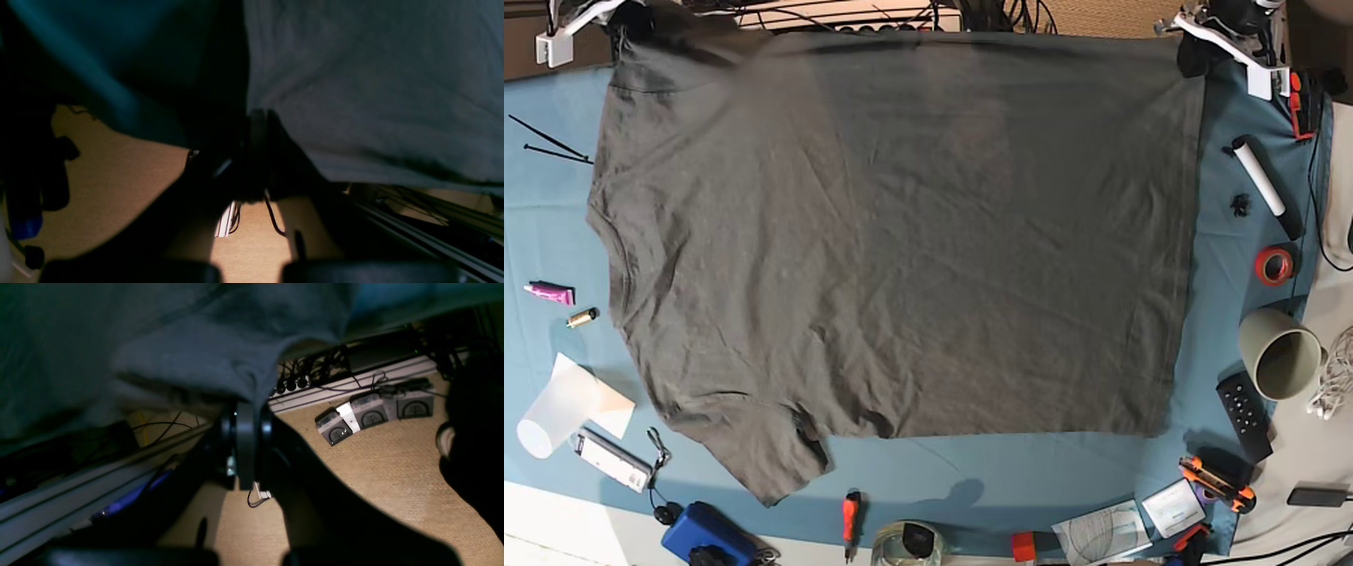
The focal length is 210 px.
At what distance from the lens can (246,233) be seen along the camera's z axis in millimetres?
994

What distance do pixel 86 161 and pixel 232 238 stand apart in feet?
2.137

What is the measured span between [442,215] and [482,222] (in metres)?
0.111

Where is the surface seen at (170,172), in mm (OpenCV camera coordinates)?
(-333, 113, 833)

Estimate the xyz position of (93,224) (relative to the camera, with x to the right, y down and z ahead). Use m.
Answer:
(-0.592, 0.294, 0.769)

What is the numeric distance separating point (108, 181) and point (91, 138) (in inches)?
6.41

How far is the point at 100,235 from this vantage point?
0.782 m

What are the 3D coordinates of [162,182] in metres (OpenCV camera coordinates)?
(-0.364, 0.153, 0.830)

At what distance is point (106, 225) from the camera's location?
0.785 meters

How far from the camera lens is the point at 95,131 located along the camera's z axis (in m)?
0.731

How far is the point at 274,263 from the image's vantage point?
106.9 cm

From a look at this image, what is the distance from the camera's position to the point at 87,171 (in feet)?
2.424

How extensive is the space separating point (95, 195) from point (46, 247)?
0.235 meters

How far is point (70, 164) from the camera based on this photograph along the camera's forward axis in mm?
719

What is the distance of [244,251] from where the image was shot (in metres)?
1.005

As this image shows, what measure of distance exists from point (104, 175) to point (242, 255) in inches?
26.64

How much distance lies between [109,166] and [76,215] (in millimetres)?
204

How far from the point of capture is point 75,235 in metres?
0.753
